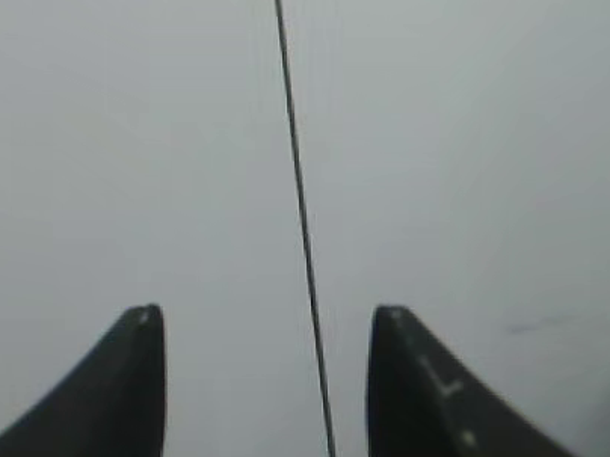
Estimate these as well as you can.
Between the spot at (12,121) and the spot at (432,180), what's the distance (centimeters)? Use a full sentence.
The real-world distance between the spot at (12,121) and the spot at (432,180) is approximately 26 cm.
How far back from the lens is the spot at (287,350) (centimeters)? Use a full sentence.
From where the picture was taken, the spot at (287,350) is about 47 cm away.
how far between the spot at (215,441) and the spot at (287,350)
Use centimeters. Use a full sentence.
The actual distance between the spot at (215,441) and the spot at (287,350) is close to 7 cm.
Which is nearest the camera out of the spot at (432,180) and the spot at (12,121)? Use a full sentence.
Of the spot at (432,180) and the spot at (12,121), the one in front from the camera's view is the spot at (12,121).
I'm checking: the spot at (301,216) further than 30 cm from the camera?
yes
